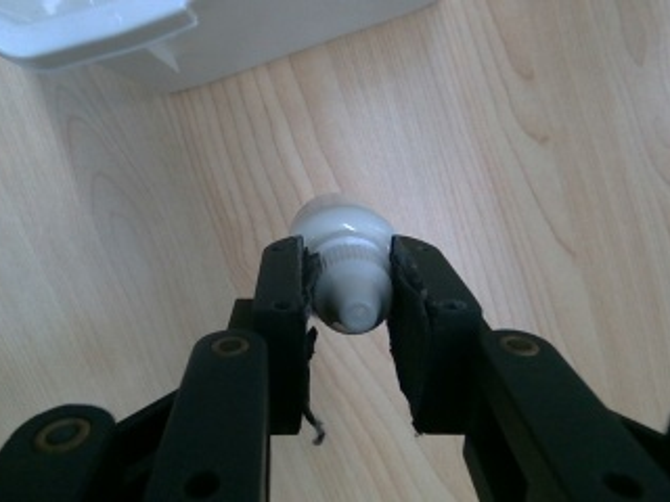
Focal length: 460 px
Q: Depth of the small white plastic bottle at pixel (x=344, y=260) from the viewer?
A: 10.1 cm from the camera.
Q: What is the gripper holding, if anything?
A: The gripper is holding a small white plastic bottle with a ridged cap.
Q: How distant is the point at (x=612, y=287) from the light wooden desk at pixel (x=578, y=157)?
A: About 7.7 cm.
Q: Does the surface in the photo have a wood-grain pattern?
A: Yes, it does
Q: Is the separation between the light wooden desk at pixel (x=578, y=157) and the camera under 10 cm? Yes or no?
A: no
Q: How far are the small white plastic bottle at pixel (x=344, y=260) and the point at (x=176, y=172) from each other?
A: ~15.6 cm
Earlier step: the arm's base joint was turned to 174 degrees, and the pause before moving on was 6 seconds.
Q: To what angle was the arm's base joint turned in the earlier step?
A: The base joint was turned to 174 degrees.
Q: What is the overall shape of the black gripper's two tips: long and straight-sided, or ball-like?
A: Long and straight-sided
